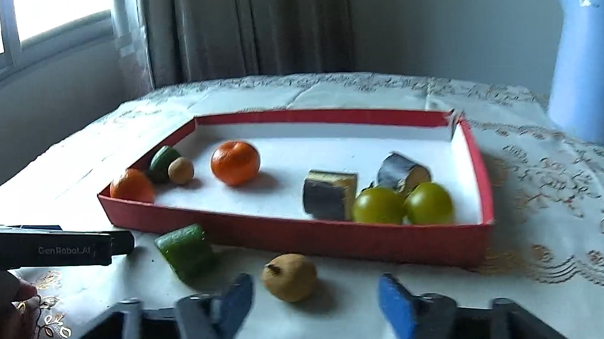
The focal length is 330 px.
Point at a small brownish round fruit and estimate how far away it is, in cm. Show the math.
Location: (180, 171)
Edges: (171, 180), (191, 161)
Size in the image = √((191 − 171)² + (180 − 161)²) = 28 px
Physical size ≈ 2.6 cm
Depth = focal length × physical size ÷ size in the image = 330 × 2.6 ÷ 28 = 30.6 cm
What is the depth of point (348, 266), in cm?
20.1
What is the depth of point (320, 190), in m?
0.223
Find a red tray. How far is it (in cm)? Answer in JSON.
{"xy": [417, 133], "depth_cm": 32.9}
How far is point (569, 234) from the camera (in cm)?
19.7
